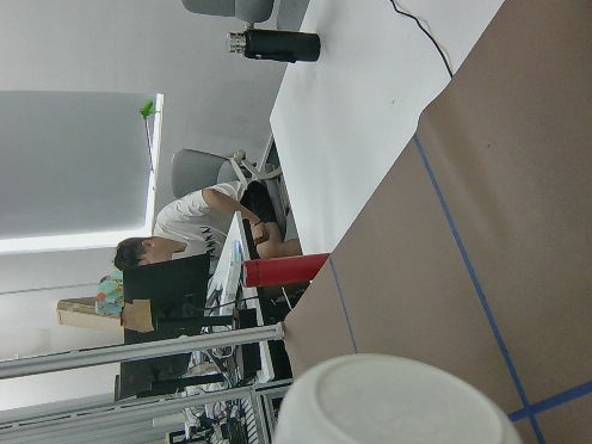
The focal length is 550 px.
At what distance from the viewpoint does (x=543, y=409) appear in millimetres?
596

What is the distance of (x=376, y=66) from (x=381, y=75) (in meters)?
0.031

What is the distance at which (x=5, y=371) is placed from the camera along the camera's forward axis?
1209mm

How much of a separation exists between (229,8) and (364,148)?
5.424ft

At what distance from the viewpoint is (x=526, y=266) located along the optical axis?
0.602 metres

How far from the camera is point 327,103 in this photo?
1334mm

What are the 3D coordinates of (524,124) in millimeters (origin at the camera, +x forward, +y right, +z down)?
(588, 250, -107)

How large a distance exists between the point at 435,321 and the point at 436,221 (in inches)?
5.69

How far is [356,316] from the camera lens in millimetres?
1027

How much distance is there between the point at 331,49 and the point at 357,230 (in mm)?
521

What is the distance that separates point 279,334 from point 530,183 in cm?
93.9

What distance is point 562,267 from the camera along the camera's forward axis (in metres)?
0.554

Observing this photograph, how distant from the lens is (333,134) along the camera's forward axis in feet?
4.317

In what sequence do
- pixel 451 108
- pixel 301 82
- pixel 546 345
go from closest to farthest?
pixel 546 345 → pixel 451 108 → pixel 301 82

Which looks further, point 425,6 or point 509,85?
point 425,6

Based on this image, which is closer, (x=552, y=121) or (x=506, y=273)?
(x=552, y=121)

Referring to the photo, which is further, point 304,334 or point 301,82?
point 301,82

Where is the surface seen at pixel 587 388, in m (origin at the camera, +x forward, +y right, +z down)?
(0.535, 0.288, 0.165)

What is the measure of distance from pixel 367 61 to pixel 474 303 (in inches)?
24.77

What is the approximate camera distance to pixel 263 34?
1306 mm

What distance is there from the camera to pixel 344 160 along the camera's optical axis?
126.8cm

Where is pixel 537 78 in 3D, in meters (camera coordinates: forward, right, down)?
(0.564, 0.255, -0.152)

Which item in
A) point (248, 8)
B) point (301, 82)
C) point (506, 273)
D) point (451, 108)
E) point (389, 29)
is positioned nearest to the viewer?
point (506, 273)
